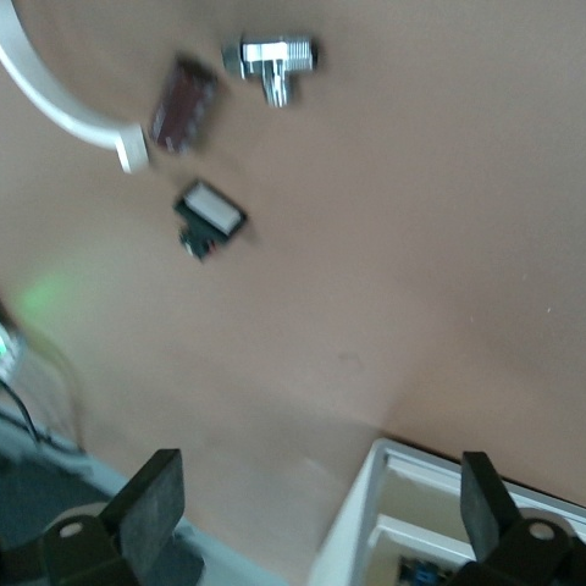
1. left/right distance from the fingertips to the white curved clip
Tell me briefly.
Something like 0.180 metres left.
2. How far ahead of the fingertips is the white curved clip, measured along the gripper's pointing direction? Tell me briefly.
Roughly 0.201 metres.
